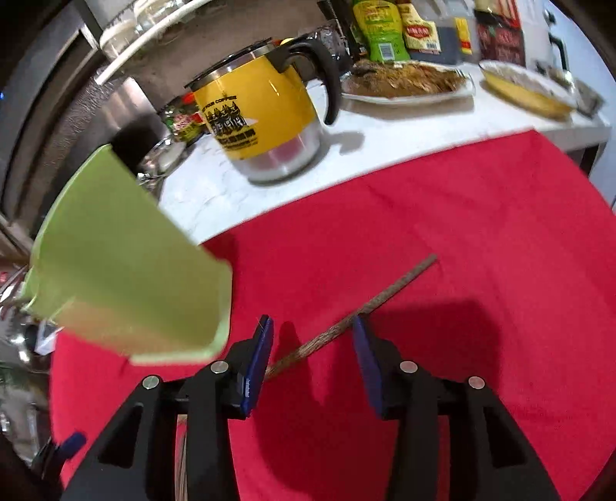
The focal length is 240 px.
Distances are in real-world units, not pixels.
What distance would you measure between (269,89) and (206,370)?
19.0 centimetres

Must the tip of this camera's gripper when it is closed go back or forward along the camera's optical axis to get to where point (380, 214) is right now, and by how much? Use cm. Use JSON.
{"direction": "forward", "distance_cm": 3.2}

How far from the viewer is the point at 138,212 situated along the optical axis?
100mm

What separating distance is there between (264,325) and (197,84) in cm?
19.7

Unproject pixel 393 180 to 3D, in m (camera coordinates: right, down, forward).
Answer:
(0.066, -0.066, 0.173)

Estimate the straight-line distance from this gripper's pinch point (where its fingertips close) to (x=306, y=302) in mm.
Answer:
21

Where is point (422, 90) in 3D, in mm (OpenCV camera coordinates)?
(137, -211, 209)

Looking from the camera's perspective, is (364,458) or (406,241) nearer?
(364,458)

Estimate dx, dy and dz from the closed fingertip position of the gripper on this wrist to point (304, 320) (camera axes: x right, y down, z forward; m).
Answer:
(-0.005, -0.002, 0.011)

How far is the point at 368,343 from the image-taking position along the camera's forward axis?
3.44 inches

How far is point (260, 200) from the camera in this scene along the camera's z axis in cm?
22.3

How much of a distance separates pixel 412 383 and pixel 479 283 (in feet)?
0.280

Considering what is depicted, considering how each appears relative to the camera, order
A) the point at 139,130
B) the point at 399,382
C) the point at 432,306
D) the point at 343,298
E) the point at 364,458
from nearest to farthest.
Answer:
1. the point at 399,382
2. the point at 364,458
3. the point at 432,306
4. the point at 343,298
5. the point at 139,130

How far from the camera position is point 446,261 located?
0.126 m

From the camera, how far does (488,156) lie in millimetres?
152

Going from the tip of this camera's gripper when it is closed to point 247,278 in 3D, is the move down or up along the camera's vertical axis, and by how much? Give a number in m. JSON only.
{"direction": "up", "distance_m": 0.025}

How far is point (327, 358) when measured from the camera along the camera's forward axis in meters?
0.124

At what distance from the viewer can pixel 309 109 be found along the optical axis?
0.185 meters

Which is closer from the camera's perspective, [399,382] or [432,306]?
[399,382]

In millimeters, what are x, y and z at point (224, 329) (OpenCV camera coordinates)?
(-59, 45, 151)

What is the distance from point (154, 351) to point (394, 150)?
0.886 ft

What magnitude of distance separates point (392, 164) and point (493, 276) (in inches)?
4.90

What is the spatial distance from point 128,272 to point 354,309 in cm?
12.3

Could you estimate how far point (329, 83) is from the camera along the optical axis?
0.145 meters

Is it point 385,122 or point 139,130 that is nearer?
point 385,122

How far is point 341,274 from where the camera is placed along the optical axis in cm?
14.8

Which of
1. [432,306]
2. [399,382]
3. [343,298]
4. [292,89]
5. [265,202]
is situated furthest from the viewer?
[265,202]
